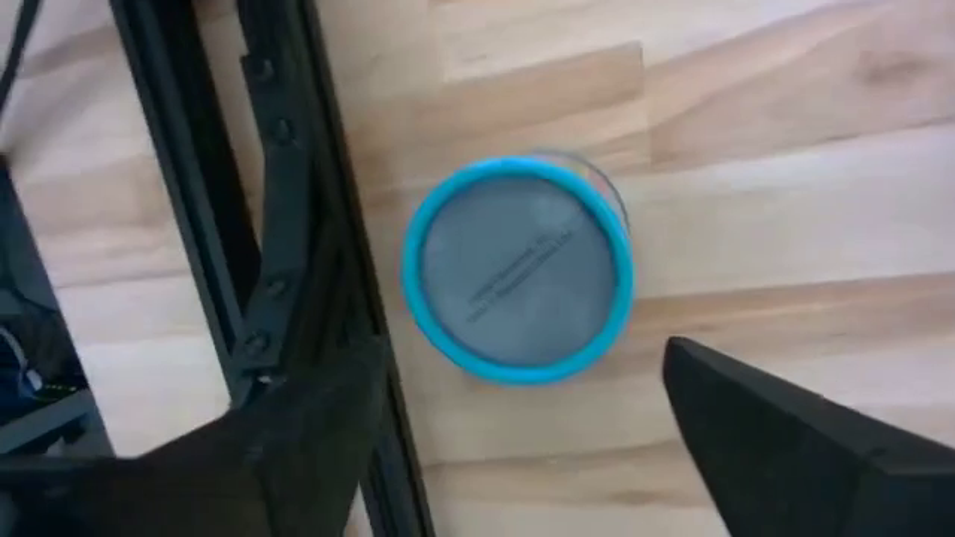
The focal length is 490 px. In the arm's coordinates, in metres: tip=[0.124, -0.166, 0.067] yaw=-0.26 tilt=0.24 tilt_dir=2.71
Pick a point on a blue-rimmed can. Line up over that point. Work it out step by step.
Blue-rimmed can: pixel (518, 276)
Spot straight below the gripper: (541, 312)
Error right in the image ≈ -0.007 m
Error up in the image ≈ 0.010 m
Image right, in the arm's axes = (cos(yaw), sin(yaw)) = (cos(-0.26), sin(-0.26)) = (0.966, -0.257)
Image up, in the arm's axes = (-sin(yaw), cos(yaw)) = (0.257, 0.966)
Move = error right · image right + error up · image up = -0.007 · (0.966, -0.257) + 0.010 · (0.257, 0.966) = (-0.004, 0.011) m
New position = tip + move = (0.124, -0.166) + (-0.004, 0.011) = (0.120, -0.155) m
Length of the move = √((-0.004)² + 0.011²) = 0.012 m
Already lined up (within 0.02 m)? 0.012 < 0.02, so yes
